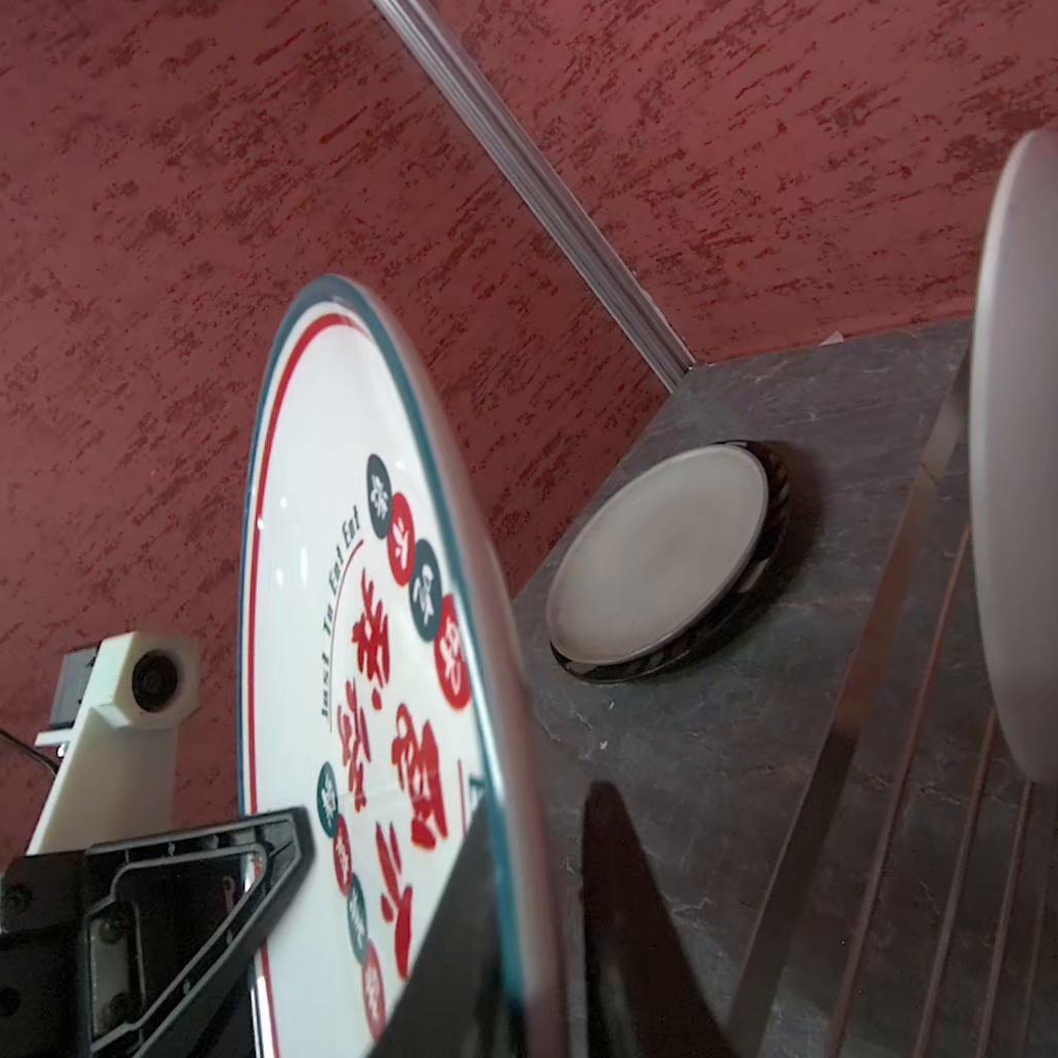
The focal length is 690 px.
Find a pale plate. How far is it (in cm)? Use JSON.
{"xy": [383, 692], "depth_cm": 15.4}
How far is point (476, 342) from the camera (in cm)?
76.6
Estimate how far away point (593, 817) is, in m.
0.086
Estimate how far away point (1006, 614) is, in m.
0.169
